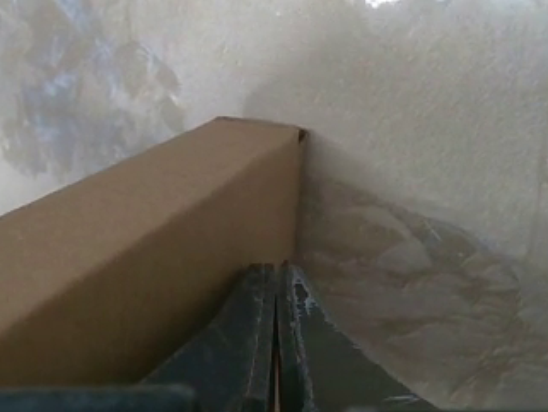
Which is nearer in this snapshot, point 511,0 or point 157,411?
point 157,411

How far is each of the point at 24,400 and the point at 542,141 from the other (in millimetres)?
127

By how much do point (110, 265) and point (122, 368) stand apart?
1.7cm

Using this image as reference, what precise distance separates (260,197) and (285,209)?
0.023m

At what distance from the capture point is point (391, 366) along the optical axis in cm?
17.7

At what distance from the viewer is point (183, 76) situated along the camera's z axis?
209 millimetres

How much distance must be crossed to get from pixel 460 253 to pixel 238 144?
0.058 meters

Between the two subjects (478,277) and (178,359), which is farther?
(478,277)

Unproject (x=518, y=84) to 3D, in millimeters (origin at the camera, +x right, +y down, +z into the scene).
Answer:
(51, -25, 140)

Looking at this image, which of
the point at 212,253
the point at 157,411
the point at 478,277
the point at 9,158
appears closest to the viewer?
the point at 157,411

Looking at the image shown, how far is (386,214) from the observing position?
0.169 m

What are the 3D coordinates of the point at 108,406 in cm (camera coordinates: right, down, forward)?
(-0.8, 1.0, 3.4)

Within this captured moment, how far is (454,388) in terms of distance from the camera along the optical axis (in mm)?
165

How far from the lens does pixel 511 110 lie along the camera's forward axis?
5.59 inches

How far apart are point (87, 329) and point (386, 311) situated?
10.0 centimetres

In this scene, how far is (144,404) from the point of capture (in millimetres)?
34

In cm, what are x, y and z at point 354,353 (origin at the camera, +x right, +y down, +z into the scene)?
(1.1, 2.0, 9.3)

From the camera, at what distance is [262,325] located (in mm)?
104

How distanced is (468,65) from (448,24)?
0.034 feet

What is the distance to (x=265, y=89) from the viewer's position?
188 mm

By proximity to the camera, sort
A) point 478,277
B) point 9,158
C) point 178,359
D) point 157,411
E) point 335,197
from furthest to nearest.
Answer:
1. point 9,158
2. point 335,197
3. point 478,277
4. point 178,359
5. point 157,411

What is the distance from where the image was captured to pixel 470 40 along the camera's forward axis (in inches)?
5.71

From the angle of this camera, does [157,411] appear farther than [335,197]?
No
